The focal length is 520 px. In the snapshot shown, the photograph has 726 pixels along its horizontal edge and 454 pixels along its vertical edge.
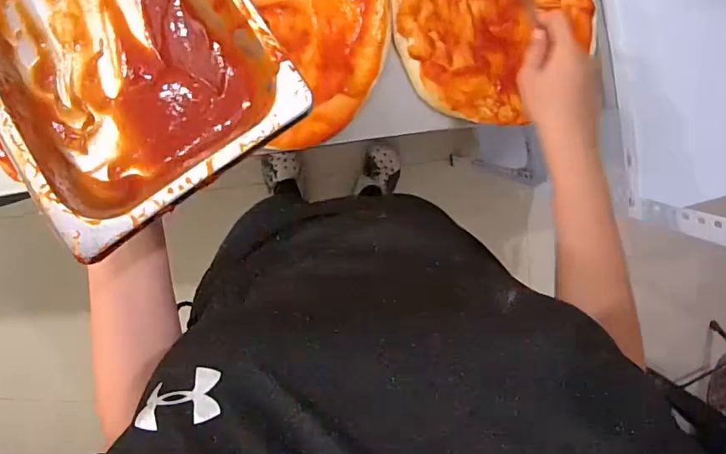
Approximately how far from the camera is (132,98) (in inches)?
11.58

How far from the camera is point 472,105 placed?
49.8 centimetres

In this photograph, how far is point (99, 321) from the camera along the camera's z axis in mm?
324

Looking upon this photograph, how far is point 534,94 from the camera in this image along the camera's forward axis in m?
0.38

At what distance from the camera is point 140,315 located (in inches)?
12.76

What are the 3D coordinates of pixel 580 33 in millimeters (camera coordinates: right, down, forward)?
(237, -203, 492)

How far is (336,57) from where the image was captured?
0.47 metres

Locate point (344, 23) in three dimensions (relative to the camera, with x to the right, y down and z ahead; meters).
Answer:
(-0.018, -0.196, 0.468)

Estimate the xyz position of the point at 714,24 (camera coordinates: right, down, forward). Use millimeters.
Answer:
(439, -236, 488)

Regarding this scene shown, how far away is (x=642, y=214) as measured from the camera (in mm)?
524

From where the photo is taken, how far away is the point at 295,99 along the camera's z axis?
0.901 ft

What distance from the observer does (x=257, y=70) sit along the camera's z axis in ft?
0.91
